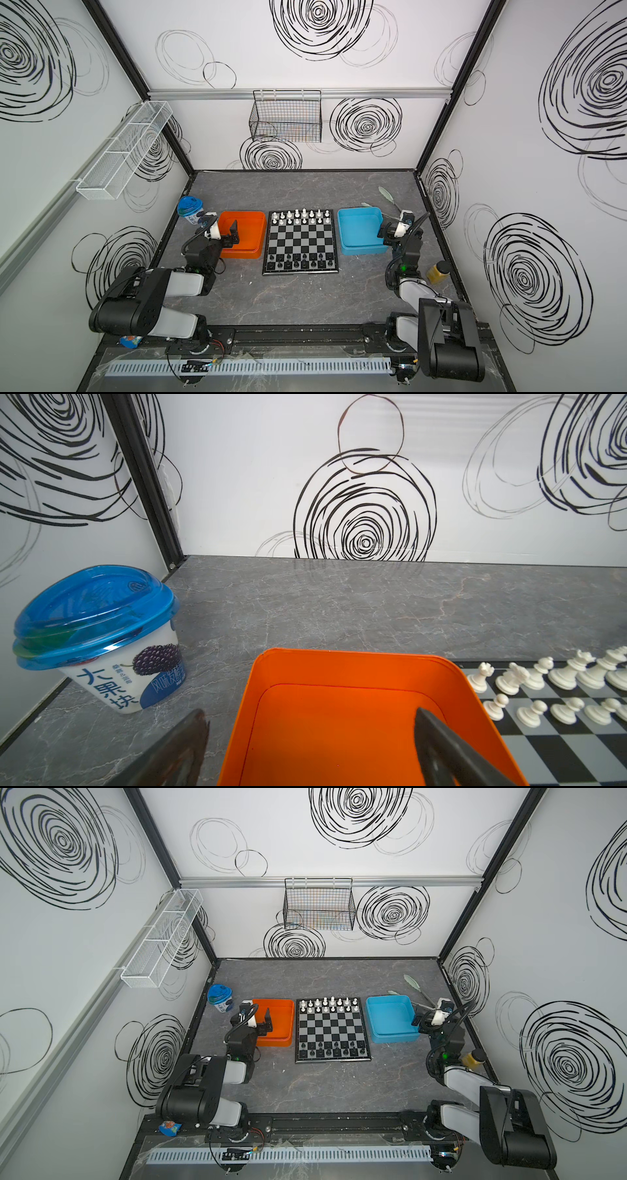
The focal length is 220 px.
How far do the arm's fingertips sit from the yoghurt cup seen at (97, 638)? I need it in m. Tell me briefly.

It measures 0.159m.

